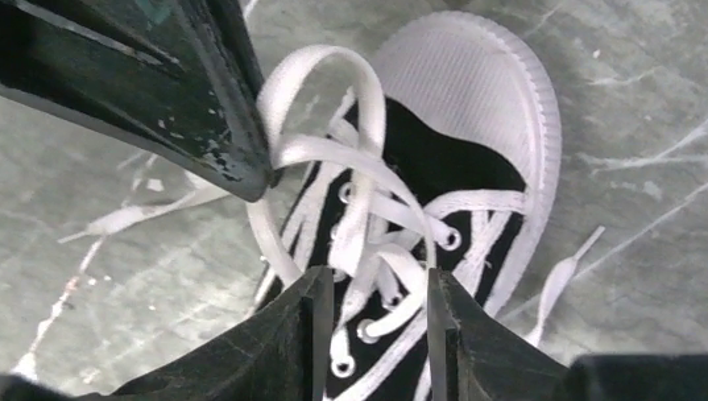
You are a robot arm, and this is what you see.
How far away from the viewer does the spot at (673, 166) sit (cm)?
22.7

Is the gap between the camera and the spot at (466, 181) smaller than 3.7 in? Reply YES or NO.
NO

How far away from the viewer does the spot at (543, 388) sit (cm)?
7.0

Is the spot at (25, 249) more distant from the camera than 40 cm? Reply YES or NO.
NO

